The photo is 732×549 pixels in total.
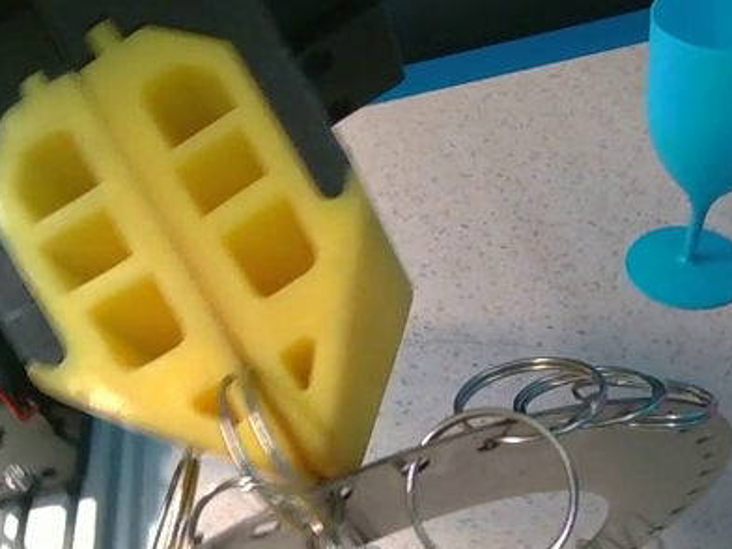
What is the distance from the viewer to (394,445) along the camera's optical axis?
407 millimetres

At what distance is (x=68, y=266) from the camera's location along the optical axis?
0.336ft

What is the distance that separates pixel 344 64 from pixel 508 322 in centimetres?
33.0

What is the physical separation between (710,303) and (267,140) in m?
0.410

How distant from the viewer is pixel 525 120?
0.615 metres

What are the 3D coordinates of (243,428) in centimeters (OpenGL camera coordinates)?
(-1.6, -2.0, -9.4)

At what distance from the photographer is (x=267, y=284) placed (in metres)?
0.106

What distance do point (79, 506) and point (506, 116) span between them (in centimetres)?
44.3

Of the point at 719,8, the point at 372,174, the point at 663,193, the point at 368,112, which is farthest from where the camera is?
the point at 368,112

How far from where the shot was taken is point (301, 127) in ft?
0.327

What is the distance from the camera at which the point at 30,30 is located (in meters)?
0.112

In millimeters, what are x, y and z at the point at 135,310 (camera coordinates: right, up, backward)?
(-32, -5, -101)

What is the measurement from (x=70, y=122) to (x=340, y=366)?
0.166ft

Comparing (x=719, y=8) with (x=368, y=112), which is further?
(x=368, y=112)

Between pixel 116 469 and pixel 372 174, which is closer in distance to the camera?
pixel 116 469

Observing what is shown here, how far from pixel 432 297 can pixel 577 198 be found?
0.453 feet

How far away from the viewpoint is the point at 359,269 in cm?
9.8

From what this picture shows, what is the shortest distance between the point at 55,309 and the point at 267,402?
1.26 inches

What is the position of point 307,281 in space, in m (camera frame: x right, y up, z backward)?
(-0.008, -0.001, -0.097)

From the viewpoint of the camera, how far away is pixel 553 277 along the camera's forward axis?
482 millimetres

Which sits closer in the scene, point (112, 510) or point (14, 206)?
point (14, 206)

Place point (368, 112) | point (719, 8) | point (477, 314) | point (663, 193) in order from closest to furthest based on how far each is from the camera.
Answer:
point (719, 8), point (477, 314), point (663, 193), point (368, 112)

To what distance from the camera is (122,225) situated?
99 mm
